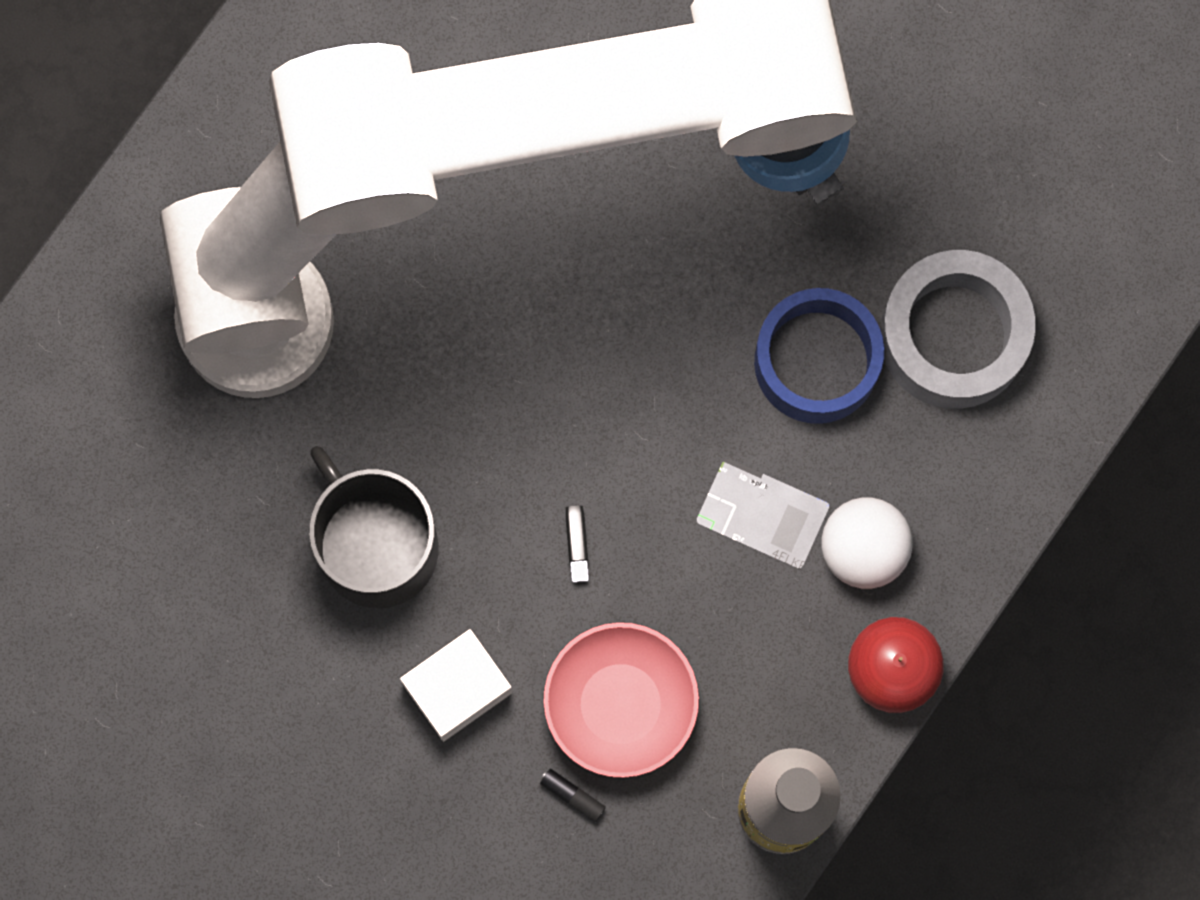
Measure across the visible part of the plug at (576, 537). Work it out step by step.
Actual size ≈ 5.6 cm
Edge pixels: (574, 506), (580, 581)
Size in pixels = √((580 - 574)² + (581 - 506)²) = 75 px
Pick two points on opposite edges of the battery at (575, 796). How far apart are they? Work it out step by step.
Actual size ≈ 5.1 cm
Edge pixels: (543, 774), (600, 814)
Size in pixels = √((600 - 543)² + (814 - 774)²) = 70 px
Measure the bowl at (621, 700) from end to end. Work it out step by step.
Actual size ≈ 11.1 cm
Edge pixels: (621, 623), (621, 776)
Size in pixels = 776 - 623 = 153 px
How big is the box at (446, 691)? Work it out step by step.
Actual size ≈ 6.2 cm
Edge pixels: (421, 710), (491, 660)
Size in pixels = √((491 - 421)² + (710 - 660)²) = 86 px
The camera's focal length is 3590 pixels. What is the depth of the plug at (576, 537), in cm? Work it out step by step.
Distance from the camera = focal length × actual size / size in pixels = 3590 × 5.6 / 75 = 268.1 cm
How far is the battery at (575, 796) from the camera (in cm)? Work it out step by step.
Distance from the camera = focal length × actual size / size in pixels = 3590 × 5.1 / 70 = 261.6 cm
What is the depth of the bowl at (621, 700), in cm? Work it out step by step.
Distance from the camera = focal length × actual size / size in pixels = 3590 × 11.1 / 153 = 260.5 cm
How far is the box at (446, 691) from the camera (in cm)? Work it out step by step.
Distance from the camera = focal length × actual size / size in pixels = 3590 × 6.2 / 86 = 258.8 cm
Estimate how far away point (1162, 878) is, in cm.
334.3
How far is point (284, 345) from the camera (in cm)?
265.8
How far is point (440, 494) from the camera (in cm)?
267.5
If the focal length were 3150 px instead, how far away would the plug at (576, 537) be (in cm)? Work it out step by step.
Distance from the camera = focal length × actual size / size in pixels = 3150 × 5.6 / 75 = 235.2 cm
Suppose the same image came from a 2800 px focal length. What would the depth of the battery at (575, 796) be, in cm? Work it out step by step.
Distance from the camera = focal length × actual size / size in pixels = 2800 × 5.1 / 70 = 204.0 cm
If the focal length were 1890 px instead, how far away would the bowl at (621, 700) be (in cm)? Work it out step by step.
Distance from the camera = focal length × actual size / size in pixels = 1890 × 11.1 / 153 = 137.1 cm
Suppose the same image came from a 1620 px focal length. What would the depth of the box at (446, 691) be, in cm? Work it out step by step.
Distance from the camera = focal length × actual size / size in pixels = 1620 × 6.2 / 86 = 116.8 cm
